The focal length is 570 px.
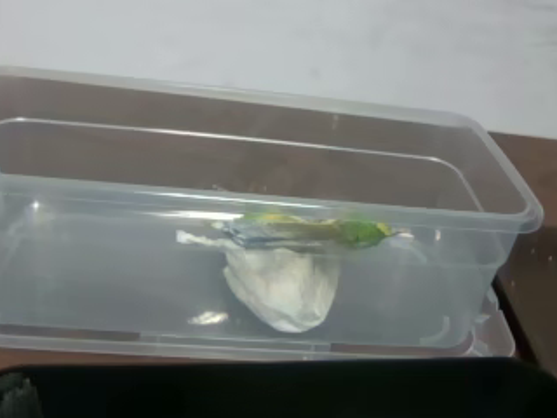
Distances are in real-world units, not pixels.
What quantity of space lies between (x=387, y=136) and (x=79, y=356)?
230 mm

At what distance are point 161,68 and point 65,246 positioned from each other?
0.347m

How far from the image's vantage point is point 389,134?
1.232 ft

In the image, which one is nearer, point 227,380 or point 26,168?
point 227,380

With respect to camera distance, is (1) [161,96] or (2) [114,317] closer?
(2) [114,317]

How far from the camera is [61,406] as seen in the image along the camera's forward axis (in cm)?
25.4

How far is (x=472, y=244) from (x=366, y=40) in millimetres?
342

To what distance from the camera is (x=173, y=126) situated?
38.0 cm

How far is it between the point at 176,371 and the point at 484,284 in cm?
16.3

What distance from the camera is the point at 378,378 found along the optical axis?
270mm

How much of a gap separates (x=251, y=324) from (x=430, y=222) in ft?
0.368

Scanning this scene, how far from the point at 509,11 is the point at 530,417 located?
411 millimetres

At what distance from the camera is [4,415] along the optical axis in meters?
0.091

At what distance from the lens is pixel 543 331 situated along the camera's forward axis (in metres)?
0.351

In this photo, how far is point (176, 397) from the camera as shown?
0.851 feet

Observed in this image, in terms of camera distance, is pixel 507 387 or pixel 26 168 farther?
pixel 26 168

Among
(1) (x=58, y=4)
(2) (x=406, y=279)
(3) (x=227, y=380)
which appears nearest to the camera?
(3) (x=227, y=380)

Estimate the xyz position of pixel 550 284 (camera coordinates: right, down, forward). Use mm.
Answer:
(193, 54, 391)

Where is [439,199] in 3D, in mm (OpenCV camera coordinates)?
(110, -6, 381)

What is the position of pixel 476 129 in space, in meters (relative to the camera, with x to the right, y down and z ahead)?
(0.125, -0.050, 0.352)

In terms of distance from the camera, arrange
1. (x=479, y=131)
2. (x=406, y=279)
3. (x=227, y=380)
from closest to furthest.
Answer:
(x=227, y=380), (x=406, y=279), (x=479, y=131)

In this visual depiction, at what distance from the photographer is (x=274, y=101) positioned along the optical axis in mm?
376

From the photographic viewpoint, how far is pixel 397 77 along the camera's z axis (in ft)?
1.901
